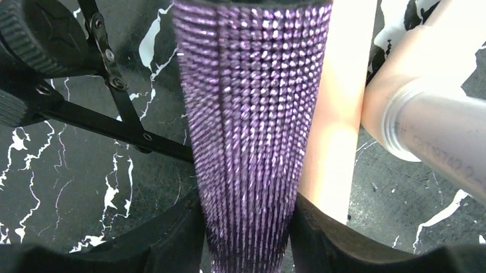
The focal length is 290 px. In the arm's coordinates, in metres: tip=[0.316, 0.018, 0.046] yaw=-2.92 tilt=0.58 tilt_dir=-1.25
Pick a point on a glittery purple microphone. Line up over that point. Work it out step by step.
Glittery purple microphone: pixel (250, 43)
Where the gripper would land: (246, 195)
Error right in the image ≈ 0.006 m
Error up in the image ≈ 0.067 m
Image right, in the arm's axes = (cos(yaw), sin(yaw)) = (cos(-2.92), sin(-2.92)) = (-0.976, -0.220)
Image up, in the arm's axes = (-sin(yaw), cos(yaw)) = (0.220, -0.976)
Move = error right × image right + error up × image up = 0.006 × (-0.976, -0.220) + 0.067 × (0.220, -0.976) = (0.009, -0.067) m
New position = tip + move = (0.316, 0.018) + (0.009, -0.067) = (0.325, -0.049) m
Distance to move = √(0.009² + (-0.067)²) = 0.068 m
Lined up to begin with (within 0.02 m)? 0.068 ≥ 0.02, so no
